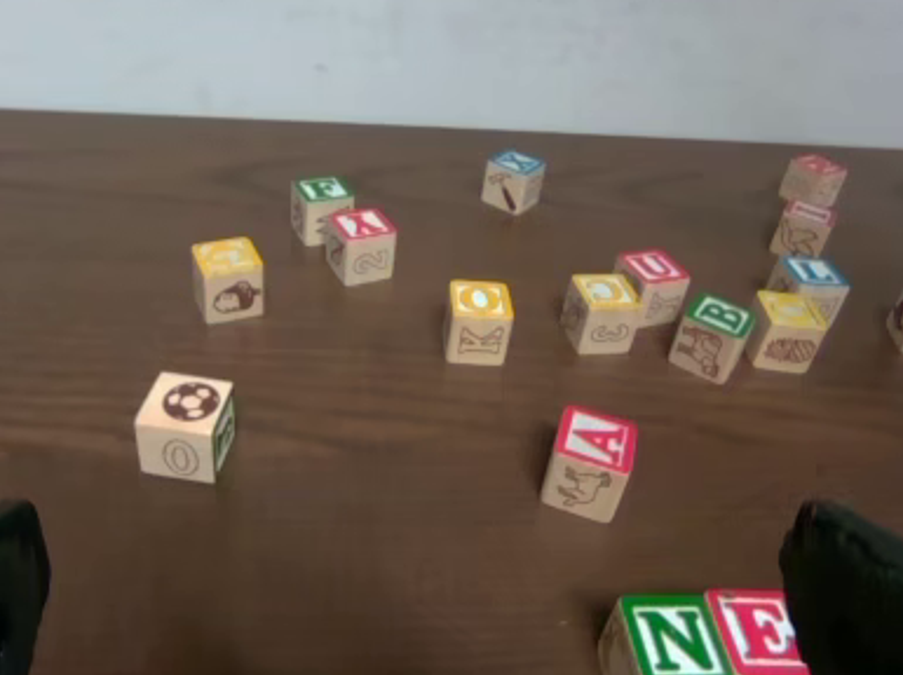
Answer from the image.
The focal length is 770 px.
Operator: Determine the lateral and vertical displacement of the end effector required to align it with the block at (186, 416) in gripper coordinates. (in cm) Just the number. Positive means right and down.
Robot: (-8.4, 10.2)
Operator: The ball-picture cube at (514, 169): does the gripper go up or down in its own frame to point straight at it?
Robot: down
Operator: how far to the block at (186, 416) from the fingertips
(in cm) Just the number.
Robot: 21.0
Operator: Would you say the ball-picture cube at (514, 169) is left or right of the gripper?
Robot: right
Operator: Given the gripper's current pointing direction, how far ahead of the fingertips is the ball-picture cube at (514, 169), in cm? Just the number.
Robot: 40.7
